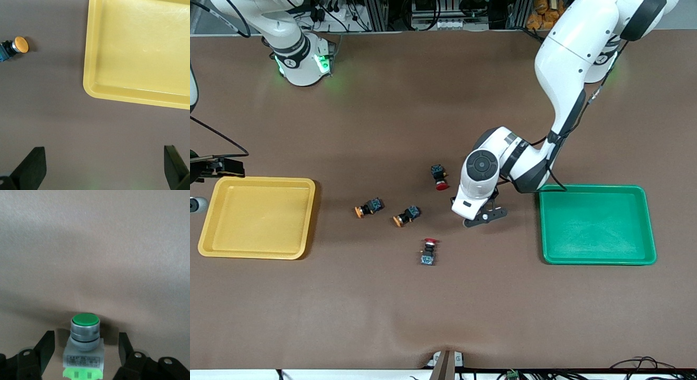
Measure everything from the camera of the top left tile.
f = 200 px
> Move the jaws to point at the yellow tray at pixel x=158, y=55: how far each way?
0.108 meters to the right / 0.072 meters up
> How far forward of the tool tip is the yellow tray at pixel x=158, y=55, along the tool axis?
Approximately 0.321 meters
